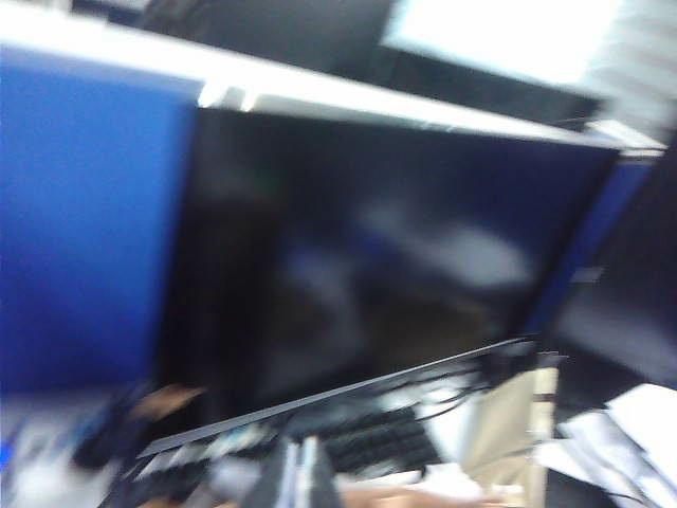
(1) Please tell me the depth of pixel (x=233, y=423) as seen from the camera. Answer in cm.
Solution: 52.5 centimetres
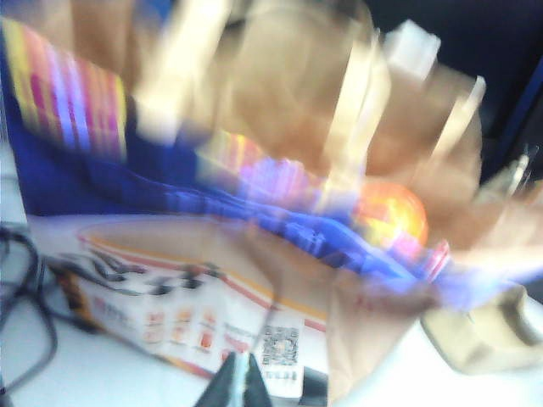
(2) Please tell me the depth of pixel (x=415, y=386) as seen from the camera. Answer in cm.
Solution: 38.9 centimetres
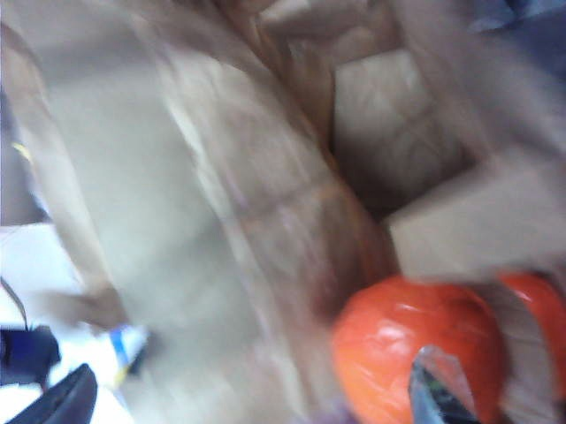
(3) Please tell me the depth of pixel (x=20, y=385) as seen from the camera. Answer in cm.
Solution: 41.8 centimetres
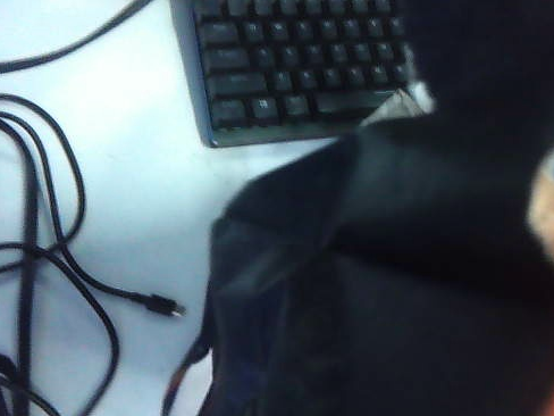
(4) Please tell me the depth of pixel (x=206, y=280) as seen from the camera. Answer in cm.
Solution: 35.3 centimetres
